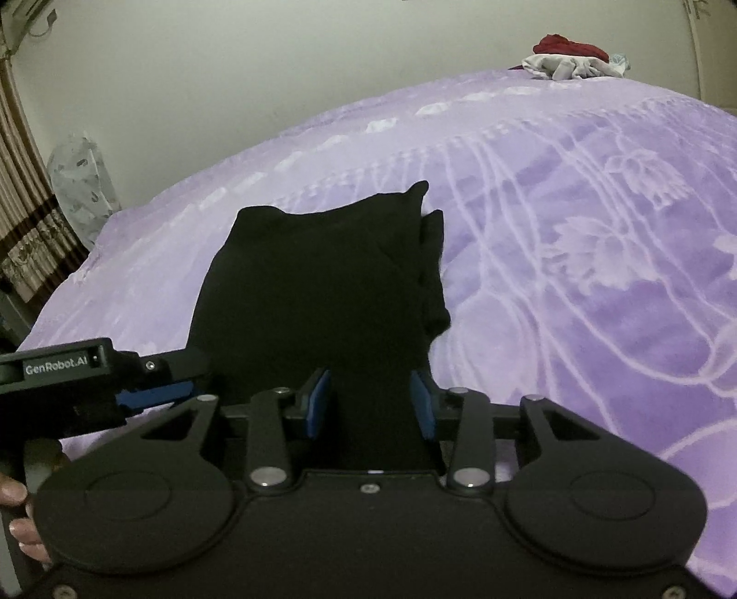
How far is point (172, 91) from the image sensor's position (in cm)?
115.3

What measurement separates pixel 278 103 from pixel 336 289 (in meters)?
1.40

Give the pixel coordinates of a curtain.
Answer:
[23,221]

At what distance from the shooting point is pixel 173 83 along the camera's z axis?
1.13 metres

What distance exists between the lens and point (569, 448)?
0.06 metres

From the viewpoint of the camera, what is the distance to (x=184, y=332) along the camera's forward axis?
27.4 cm

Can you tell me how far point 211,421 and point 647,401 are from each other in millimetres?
158

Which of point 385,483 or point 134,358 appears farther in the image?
point 134,358

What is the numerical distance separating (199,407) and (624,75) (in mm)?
937

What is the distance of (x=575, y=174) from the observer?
0.24 meters

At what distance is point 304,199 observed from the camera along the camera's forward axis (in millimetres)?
412

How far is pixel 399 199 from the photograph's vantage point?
28.1 cm

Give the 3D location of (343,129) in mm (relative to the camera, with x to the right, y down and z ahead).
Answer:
(-58, -342, 629)

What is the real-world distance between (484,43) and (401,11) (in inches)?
14.59

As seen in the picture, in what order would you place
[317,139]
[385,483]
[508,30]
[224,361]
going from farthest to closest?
[508,30]
[317,139]
[224,361]
[385,483]

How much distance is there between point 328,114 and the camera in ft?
2.71

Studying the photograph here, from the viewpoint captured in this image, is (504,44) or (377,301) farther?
(504,44)

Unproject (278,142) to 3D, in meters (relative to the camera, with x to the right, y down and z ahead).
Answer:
(-0.247, -0.414, 0.809)

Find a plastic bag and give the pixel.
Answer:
(82, 179)
